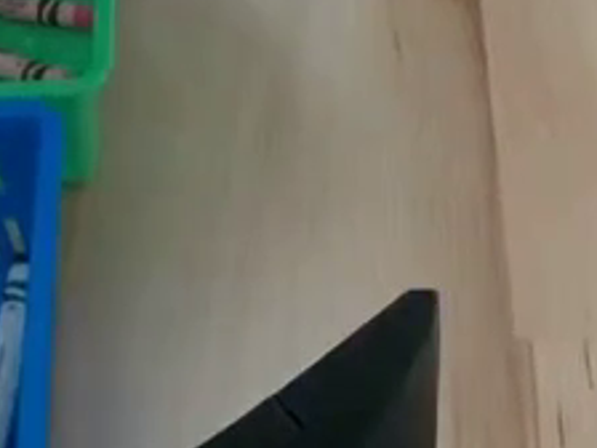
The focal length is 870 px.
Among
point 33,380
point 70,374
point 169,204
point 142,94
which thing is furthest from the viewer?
point 142,94

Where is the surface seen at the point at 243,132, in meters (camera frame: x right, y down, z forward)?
(-0.016, -0.029, 0.282)

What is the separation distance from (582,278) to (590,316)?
13mm

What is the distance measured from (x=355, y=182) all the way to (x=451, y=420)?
80mm

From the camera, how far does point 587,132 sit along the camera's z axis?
0.927 ft

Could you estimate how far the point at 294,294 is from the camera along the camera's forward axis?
0.825 feet

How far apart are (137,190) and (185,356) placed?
0.183ft

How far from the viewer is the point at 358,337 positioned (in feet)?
0.292

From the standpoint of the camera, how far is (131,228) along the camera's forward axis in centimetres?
26.4

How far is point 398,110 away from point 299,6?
0.188 feet

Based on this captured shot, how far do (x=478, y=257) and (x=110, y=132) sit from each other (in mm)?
119

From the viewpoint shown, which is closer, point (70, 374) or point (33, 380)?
point (33, 380)

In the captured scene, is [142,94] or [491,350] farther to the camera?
[142,94]

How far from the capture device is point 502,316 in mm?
247

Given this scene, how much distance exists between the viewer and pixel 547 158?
0.906 ft

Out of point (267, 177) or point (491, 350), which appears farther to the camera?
point (267, 177)

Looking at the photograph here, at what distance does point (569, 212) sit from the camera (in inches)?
10.45

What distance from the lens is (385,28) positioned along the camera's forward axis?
30.7cm

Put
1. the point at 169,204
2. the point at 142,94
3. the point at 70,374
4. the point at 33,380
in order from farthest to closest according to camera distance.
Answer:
1. the point at 142,94
2. the point at 169,204
3. the point at 70,374
4. the point at 33,380

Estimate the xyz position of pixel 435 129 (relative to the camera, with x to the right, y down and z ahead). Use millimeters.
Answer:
(46, -31, 283)

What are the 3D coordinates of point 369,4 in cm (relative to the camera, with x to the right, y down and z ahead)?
(2.6, -8.0, 31.3)

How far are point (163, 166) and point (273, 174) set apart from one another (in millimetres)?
32

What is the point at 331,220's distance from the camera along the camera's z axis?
0.265 metres
